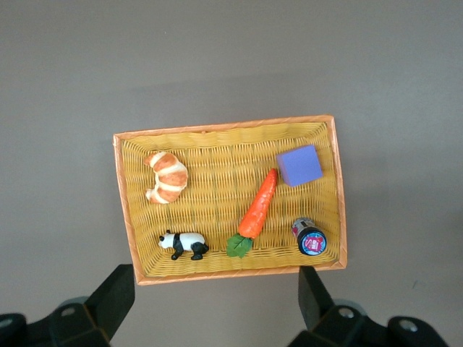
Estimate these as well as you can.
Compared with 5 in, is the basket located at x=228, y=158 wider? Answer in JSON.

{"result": true}

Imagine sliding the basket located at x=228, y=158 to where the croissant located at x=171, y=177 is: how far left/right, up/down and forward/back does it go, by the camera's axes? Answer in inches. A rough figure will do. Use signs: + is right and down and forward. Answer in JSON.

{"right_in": -4, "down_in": 1, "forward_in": -2}

